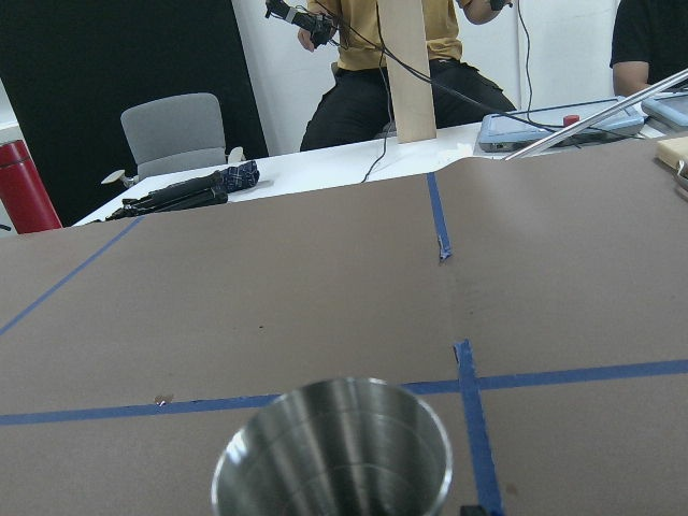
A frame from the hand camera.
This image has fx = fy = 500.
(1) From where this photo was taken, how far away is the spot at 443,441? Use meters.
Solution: 0.12 meters
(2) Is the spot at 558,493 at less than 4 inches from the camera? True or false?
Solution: False
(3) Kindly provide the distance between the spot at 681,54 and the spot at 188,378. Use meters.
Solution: 1.69 meters
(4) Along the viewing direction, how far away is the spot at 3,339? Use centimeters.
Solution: 44 centimeters
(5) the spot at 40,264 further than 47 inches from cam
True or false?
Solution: False
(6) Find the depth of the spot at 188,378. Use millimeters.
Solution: 337 millimeters
